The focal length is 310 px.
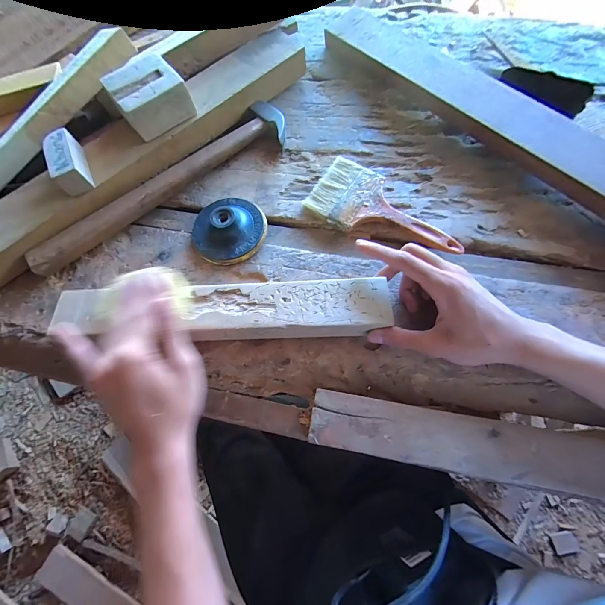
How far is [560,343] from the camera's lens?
0.865ft

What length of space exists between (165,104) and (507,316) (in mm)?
431

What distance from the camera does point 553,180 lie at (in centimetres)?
35.4

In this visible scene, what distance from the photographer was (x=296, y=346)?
1.071 ft

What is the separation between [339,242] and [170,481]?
0.973ft

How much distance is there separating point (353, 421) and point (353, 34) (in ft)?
1.75

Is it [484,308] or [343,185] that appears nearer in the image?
[484,308]

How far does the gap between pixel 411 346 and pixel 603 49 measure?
0.56m

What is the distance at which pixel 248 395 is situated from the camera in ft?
1.09

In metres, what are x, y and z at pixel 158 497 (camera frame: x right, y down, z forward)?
(-0.118, 0.160, 0.255)

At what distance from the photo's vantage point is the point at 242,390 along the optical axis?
33.4 cm

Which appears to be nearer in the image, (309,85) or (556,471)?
(556,471)

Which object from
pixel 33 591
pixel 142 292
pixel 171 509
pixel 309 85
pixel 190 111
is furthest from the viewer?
pixel 33 591

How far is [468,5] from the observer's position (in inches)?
46.35

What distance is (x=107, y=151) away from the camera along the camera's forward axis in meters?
0.40

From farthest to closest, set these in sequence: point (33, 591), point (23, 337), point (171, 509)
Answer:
point (33, 591), point (23, 337), point (171, 509)

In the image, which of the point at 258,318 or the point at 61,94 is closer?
the point at 258,318

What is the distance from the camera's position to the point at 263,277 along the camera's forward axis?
36.3 centimetres

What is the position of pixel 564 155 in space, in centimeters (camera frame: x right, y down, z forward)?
(28.6, -16.0, 33.9)

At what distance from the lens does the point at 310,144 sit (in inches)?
17.15

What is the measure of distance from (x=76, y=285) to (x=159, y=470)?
0.25m

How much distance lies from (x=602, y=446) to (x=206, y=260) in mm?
427

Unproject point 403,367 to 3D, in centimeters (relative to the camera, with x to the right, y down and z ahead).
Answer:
(10.3, 6.6, 31.4)
